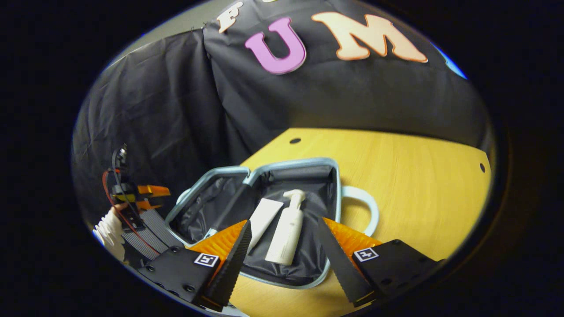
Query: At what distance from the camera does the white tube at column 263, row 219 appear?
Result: 300 millimetres
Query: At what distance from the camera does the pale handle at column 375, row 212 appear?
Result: 192 millimetres
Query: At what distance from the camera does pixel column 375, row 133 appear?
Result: 498 millimetres
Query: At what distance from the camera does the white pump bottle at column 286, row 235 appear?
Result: 231 millimetres
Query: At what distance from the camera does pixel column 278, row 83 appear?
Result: 585 millimetres
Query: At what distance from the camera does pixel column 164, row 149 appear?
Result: 616 millimetres
